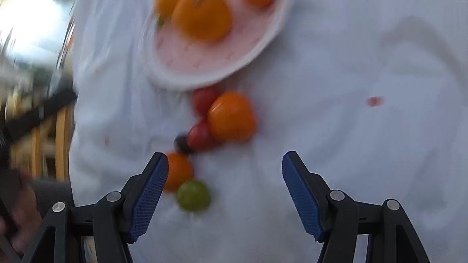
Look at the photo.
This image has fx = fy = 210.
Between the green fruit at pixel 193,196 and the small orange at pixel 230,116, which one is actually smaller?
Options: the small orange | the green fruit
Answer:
the green fruit
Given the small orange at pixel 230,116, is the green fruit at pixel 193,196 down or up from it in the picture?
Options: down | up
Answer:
down
